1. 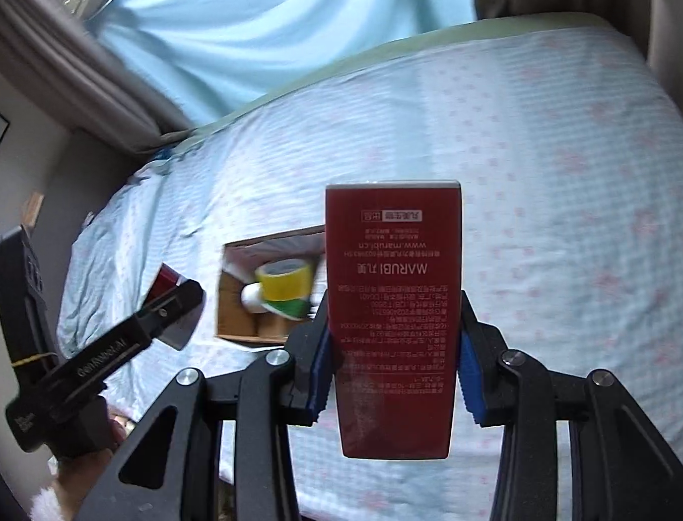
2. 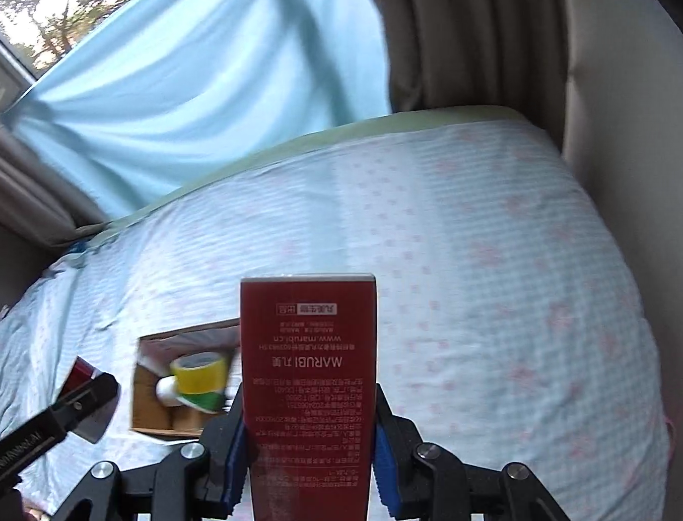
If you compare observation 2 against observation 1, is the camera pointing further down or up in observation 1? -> down
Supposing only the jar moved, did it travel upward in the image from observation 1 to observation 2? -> no
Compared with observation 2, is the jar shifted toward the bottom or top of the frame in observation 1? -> top
